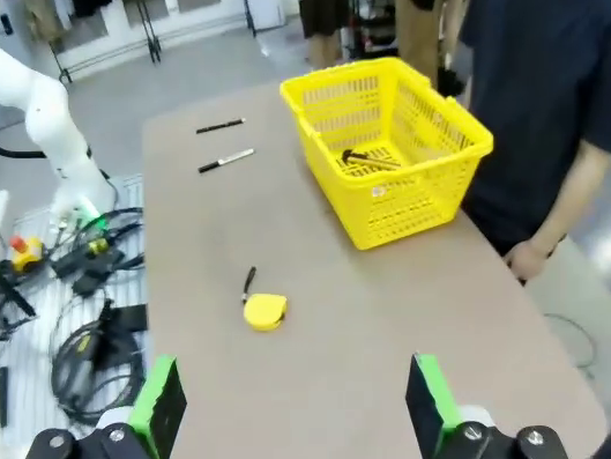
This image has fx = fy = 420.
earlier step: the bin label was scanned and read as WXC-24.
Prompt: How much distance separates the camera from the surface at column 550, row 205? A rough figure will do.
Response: 0.73 metres

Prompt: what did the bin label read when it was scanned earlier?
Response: it read WXC-24.

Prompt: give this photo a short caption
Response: robot gripper over a cluttered workshop table

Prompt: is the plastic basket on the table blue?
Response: no, the basket is yellow.

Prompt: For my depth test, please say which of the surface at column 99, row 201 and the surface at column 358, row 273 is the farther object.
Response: the surface at column 99, row 201

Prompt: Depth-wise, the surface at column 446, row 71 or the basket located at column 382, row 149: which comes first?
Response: the basket located at column 382, row 149

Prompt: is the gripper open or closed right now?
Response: it's open, with the two jaws wide apart.

